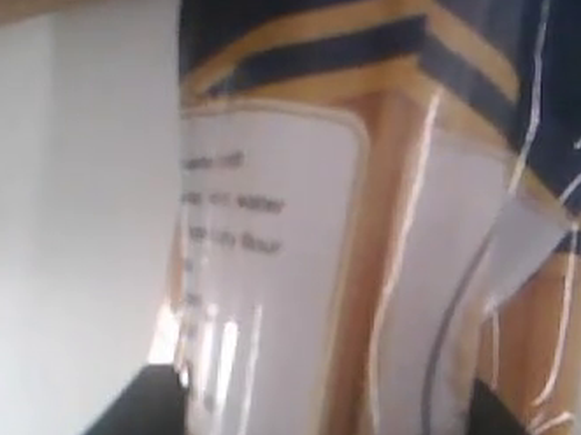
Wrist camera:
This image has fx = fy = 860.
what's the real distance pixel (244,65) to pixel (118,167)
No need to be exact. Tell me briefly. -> Roughly 5 centimeters.
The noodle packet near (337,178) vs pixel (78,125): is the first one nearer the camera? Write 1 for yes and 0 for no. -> 1
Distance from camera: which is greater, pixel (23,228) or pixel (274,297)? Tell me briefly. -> Pixel (23,228), it's more distant.
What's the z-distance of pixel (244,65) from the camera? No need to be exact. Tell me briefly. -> I'd say 9 centimeters.
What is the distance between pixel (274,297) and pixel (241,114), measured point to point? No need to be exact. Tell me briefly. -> Somewhere around 2 centimeters.
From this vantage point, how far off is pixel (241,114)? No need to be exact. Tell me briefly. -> Roughly 9 centimeters from the viewpoint.
